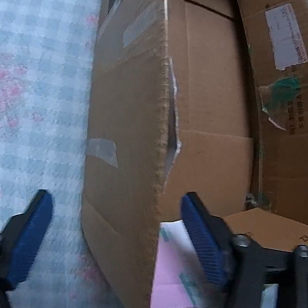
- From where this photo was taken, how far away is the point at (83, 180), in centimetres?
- I'd say 15 centimeters.
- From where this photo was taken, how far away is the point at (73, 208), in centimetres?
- I'd say 14 centimeters.
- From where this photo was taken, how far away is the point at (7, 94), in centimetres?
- I'd say 12 centimeters.
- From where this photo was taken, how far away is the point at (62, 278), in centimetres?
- I'd say 14 centimeters.
